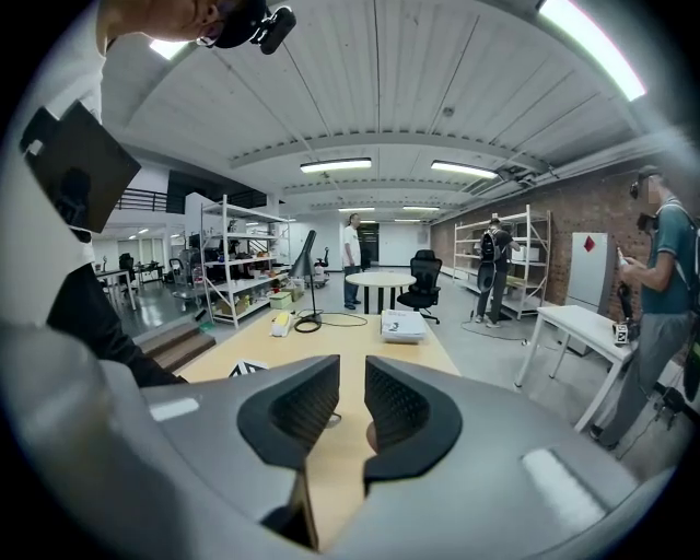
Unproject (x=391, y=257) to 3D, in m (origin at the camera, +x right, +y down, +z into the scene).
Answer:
(1.162, -0.659, 5.229)

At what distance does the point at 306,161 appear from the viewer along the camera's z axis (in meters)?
2.585

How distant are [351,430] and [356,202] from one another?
17.096ft

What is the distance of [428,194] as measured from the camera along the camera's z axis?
422.1 cm

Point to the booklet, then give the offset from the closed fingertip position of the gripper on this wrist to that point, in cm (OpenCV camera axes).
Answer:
(403,326), offset (22.3, 16.7, 60.5)

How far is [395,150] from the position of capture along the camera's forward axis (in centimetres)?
227.8

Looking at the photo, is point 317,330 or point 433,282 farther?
point 433,282

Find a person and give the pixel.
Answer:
(656,283)

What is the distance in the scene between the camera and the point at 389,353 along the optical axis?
62.0cm

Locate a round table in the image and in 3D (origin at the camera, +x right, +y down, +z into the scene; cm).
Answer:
(381, 281), at (32.1, 4.6, 200.6)

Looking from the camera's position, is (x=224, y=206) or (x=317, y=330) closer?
(x=317, y=330)

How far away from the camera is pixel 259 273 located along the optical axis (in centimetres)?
294.8

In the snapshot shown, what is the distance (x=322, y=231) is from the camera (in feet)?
17.329

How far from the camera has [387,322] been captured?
0.752 meters

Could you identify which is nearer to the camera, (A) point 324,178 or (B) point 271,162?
(B) point 271,162

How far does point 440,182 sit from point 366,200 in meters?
2.152

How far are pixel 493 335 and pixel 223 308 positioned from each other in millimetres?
4026

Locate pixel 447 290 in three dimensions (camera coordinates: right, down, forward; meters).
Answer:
(2.474, 0.333, 4.052)

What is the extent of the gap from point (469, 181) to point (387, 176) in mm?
1930

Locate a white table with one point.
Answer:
(580, 328)

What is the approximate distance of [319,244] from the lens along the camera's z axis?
209.06 inches
